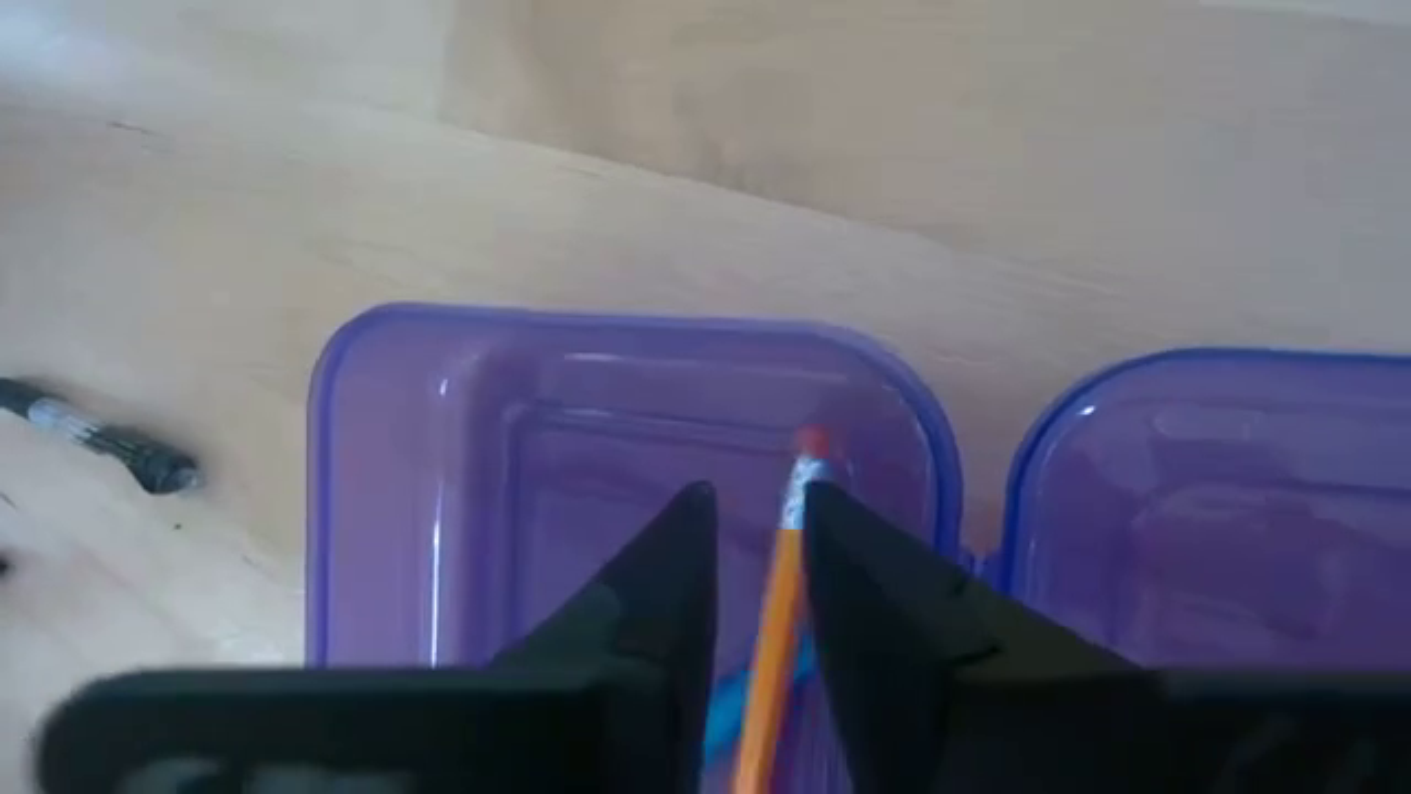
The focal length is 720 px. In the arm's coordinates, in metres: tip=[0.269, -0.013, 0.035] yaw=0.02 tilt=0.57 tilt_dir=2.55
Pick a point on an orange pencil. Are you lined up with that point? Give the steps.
Orange pencil: pixel (777, 642)
Spot straight below the gripper: (862, 479)
Offset right in the image ≈ -0.005 m
Offset up in the image ≈ -0.025 m
Image right, in the arm's axes = (cos(yaw), sin(yaw)) = (cos(0.02), sin(0.02)) = (1.000, 0.020)
Image up, in the arm's axes = (-sin(yaw), cos(yaw)) = (-0.020, 1.000)
Move = offset right * image right + offset up * image up = -0.005 * (1.000, 0.020) + (-0.025) * (-0.020, 1.000) = (-0.005, -0.025) m
New position = tip + move = (0.269, -0.013) + (-0.005, -0.025) = (0.264, -0.038) m
Distance to move = sqrt((-0.005)^2 + (-0.025)^2) = 0.025 m
Lined up (within 0.02 m)? 0.025 >= 0.02, so no
